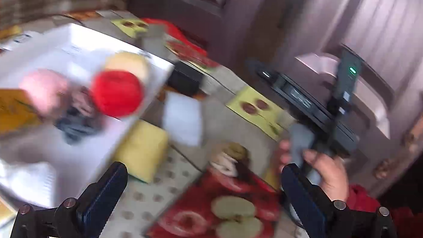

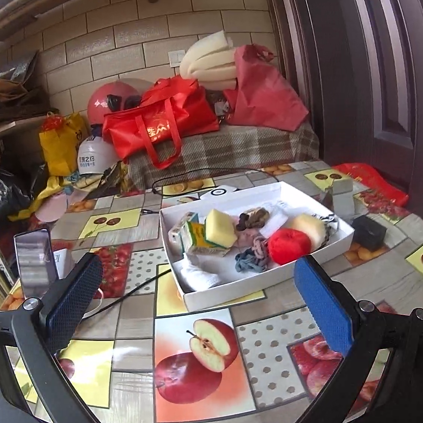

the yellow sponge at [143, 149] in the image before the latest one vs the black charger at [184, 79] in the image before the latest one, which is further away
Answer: The black charger is farther.
